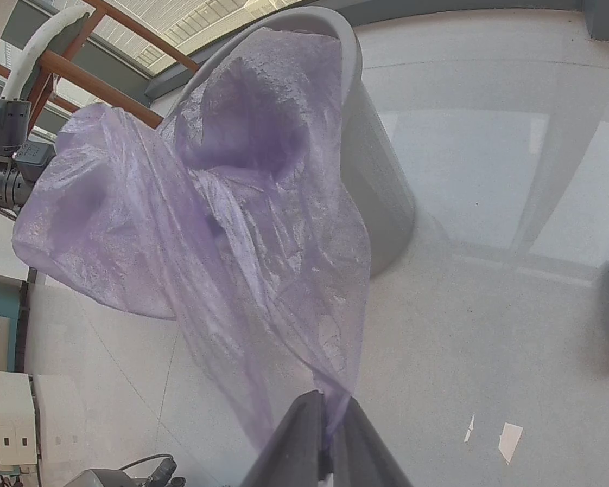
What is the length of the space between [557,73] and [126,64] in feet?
4.575

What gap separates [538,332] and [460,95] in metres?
0.333

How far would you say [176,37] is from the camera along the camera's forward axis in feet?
2.639

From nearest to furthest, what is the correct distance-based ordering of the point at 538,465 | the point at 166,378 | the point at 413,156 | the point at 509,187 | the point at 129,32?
1. the point at 538,465
2. the point at 509,187
3. the point at 413,156
4. the point at 166,378
5. the point at 129,32

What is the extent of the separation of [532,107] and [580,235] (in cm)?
18.3

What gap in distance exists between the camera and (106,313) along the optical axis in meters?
0.827

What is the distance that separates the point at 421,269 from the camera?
1.052 ft

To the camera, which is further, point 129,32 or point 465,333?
point 129,32

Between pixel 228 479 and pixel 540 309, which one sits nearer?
pixel 540 309

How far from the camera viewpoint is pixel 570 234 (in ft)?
0.761

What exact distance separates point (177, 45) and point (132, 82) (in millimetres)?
314

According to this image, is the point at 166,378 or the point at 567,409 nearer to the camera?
the point at 567,409

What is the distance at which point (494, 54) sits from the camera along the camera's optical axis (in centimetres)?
33.0

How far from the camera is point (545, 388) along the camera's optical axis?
0.672 feet

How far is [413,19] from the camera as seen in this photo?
0.432m

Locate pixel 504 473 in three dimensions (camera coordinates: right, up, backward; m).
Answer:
(0.205, -0.242, -0.197)

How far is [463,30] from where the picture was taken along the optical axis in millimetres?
368

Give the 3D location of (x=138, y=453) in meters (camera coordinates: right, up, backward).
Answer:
(-0.431, -0.523, -0.553)

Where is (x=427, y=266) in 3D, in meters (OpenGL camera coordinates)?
(0.147, -0.027, -0.317)

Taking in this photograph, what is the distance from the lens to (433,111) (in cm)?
36.5

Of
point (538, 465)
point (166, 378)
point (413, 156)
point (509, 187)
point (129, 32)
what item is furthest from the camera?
point (129, 32)

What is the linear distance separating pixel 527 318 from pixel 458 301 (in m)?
0.078

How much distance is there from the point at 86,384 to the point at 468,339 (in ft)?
3.998
